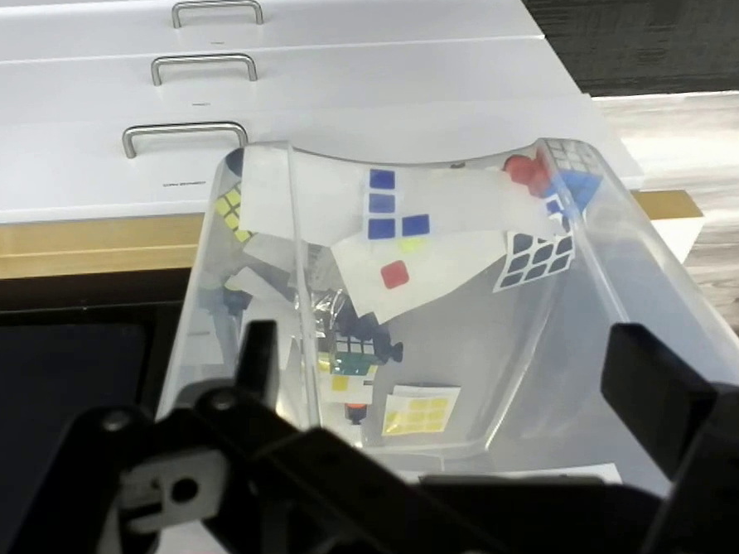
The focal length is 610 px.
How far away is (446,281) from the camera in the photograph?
368mm

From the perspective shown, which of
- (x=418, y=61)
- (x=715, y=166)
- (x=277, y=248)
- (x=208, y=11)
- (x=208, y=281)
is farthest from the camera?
(x=715, y=166)

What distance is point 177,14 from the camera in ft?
2.504

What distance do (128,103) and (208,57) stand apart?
0.325 ft

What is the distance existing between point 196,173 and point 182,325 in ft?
0.954

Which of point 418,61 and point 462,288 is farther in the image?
point 418,61

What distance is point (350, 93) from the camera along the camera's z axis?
636 millimetres

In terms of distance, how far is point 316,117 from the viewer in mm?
599

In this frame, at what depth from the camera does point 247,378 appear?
0.125m

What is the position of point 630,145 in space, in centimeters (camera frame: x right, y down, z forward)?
(64.9, -32.9, 156.8)

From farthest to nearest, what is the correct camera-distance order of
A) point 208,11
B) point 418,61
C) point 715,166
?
point 715,166, point 208,11, point 418,61

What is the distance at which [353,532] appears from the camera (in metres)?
0.078

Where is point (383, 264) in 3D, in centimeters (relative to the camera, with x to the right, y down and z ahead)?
(0.8, -0.7, 35.4)

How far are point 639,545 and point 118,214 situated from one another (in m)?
0.488

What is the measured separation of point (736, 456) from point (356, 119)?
0.535 meters

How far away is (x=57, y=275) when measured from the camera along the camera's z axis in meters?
0.467

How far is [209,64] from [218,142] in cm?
17.9

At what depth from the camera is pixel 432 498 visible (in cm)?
8.1

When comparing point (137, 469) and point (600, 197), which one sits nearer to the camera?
point (137, 469)

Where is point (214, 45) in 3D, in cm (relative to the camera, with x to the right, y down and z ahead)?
(-18.6, -27.9, 72.3)

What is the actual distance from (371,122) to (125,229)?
0.253m

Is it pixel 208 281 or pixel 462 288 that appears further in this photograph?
pixel 462 288

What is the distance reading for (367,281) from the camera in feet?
1.185
